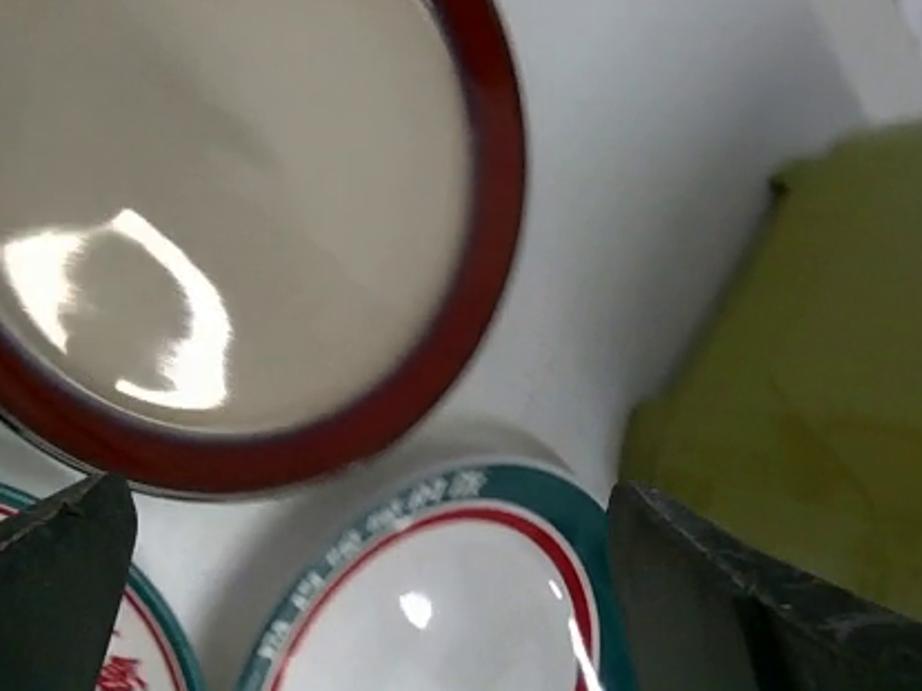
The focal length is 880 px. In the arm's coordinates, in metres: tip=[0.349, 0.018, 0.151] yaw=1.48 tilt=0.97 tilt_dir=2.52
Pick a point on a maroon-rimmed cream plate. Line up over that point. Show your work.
Maroon-rimmed cream plate: pixel (194, 145)
Going straight down, the gripper lands at: (126, 425)
Error right in the picture ≈ 0.025 m
Error up in the picture ≈ 0.082 m
Picture right, in the arm's axes = (cos(yaw), sin(yaw)) = (cos(1.48), sin(1.48)) = (0.091, 0.996)
Picture up, in the arm's axes = (-sin(yaw), cos(yaw)) = (-0.996, 0.091)
Move = error right × picture right + error up × picture up = 0.025 × (0.091, 0.996) + 0.082 × (-0.996, 0.091) = (-0.079, 0.032) m
Target = tip + move = (0.349, 0.018) + (-0.079, 0.032) = (0.270, 0.050) m
Distance to move = √((-0.079)² + 0.032²) = 0.085 m
Lined up before the move (within 0.02 m)? 0.085 ≥ 0.02, so no
